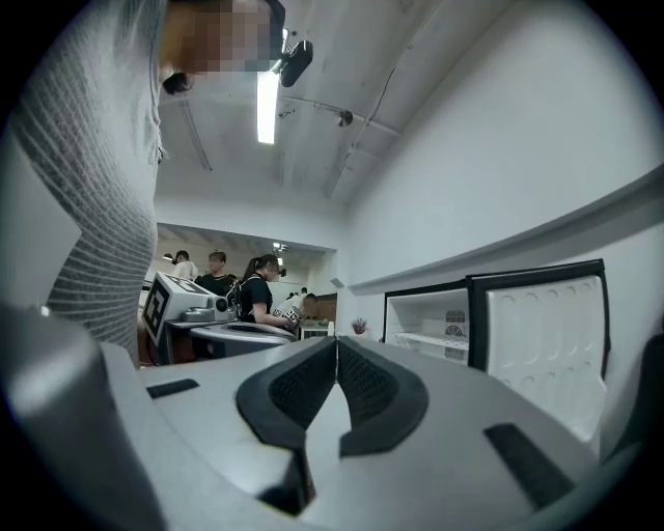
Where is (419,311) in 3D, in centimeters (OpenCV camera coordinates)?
(40.3, 23.7, 68.3)

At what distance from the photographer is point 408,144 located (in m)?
1.438

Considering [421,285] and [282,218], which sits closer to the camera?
[421,285]

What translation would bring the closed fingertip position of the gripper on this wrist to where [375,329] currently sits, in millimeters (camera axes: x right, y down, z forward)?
(499, 784, 1736)

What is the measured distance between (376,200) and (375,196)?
85 mm

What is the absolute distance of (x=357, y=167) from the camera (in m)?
2.236

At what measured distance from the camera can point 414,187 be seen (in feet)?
4.426

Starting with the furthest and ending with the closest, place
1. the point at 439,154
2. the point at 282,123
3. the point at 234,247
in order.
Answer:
the point at 234,247 > the point at 282,123 > the point at 439,154

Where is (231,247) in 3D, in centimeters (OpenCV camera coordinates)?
(-341.4, -49.6, 460.6)

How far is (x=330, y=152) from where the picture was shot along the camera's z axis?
2.118 metres

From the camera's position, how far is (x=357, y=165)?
218.6 cm

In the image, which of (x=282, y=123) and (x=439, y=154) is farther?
(x=282, y=123)

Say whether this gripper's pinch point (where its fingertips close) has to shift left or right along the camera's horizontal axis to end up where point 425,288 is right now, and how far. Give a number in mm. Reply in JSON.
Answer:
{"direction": "right", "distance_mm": 306}

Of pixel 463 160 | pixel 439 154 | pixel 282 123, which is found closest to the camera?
pixel 463 160

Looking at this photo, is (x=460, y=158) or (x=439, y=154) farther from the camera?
(x=439, y=154)

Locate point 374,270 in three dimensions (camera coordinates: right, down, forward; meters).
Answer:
(0.478, 0.097, 1.919)

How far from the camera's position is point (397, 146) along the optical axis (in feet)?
5.354

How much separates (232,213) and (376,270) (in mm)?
2493

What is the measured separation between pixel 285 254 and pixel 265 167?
291.0 centimetres

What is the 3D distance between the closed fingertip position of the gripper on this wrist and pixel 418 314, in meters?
0.728

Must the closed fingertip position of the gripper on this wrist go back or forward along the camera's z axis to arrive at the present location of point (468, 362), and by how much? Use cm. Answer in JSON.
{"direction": "forward", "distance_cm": 14.4}

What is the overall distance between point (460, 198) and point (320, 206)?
243.5 cm

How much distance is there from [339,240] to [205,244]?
464.7 cm

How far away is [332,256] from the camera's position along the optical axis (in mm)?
3028

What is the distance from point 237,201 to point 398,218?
2.627 meters

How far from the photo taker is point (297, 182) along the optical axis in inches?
109.94

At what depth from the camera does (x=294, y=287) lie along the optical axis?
4812mm
